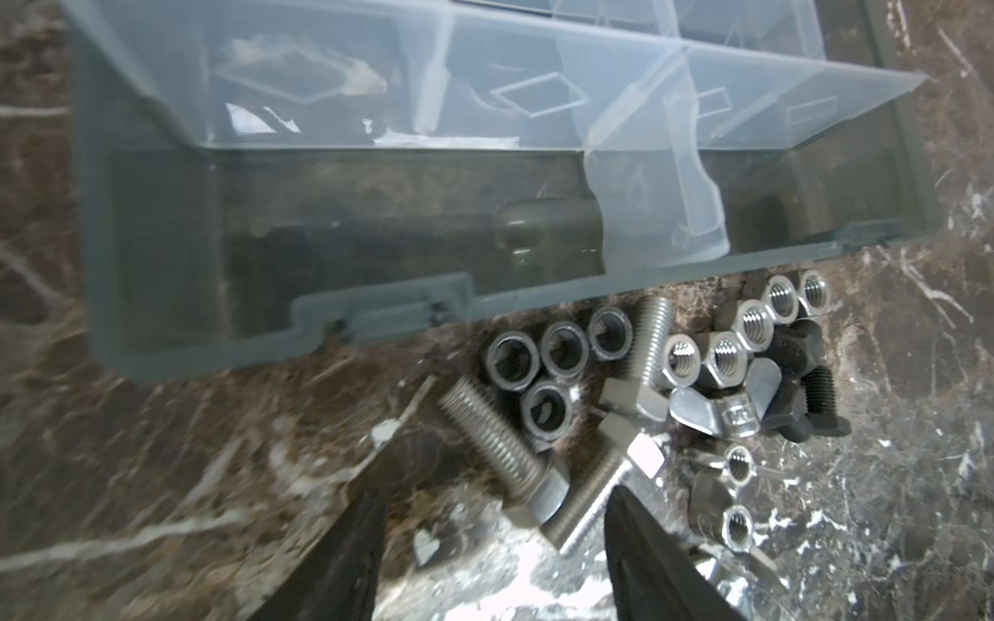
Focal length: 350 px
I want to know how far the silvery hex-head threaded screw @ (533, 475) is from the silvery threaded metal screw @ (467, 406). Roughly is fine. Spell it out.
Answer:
three centimetres
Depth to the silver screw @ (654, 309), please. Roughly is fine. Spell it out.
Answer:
fifteen centimetres
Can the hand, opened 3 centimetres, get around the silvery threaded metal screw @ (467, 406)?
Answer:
yes
